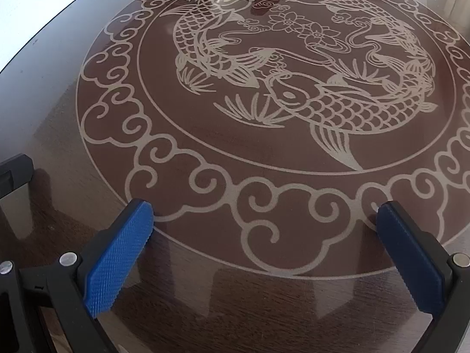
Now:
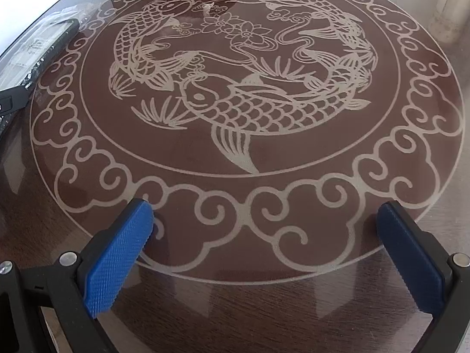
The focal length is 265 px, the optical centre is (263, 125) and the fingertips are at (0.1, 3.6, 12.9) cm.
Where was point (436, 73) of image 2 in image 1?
out of view
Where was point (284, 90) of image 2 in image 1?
[368, 92]
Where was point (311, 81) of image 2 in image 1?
[387, 84]
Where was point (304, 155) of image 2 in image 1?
[396, 152]
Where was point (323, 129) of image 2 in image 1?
[406, 129]
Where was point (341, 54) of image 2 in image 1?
[406, 60]
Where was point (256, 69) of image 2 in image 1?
[337, 70]
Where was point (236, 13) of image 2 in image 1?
[300, 13]
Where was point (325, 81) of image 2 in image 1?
[399, 85]
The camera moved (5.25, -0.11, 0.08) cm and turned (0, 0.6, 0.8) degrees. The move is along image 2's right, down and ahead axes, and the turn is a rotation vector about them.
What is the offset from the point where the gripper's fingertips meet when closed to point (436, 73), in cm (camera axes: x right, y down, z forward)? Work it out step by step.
In image 1: out of view, so can't triangulate
Estimated depth ≈ 17.7 cm
Right of the camera ≈ 13.9 cm
Down from the camera ≈ -4.1 cm
From the fingertips = (right, down, depth) - fingertips = (13.9, -4.1, 17.7) - (0.1, 3.6, 12.9) = (13.8, -7.7, 4.8) cm
Between the fingers? no
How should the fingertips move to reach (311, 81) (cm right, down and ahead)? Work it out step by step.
In image 1: (387, 84)
Lens distortion: too large to triangulate
Estimated depth ≈ 16.6 cm
Right of the camera = (x - centre x) × depth / focal length = (311 - 263) × 16.6 / 265 = 3.0 cm
Down from the camera = (y - centre y) × depth / focal length = (81 - 125) × 16.6 / 265 = -2.8 cm
From the fingertips = (right, down, depth) - fingertips = (3.0, -2.8, 16.6) - (0.1, 3.6, 12.9) = (2.9, -6.4, 3.7) cm
Between the fingers? no
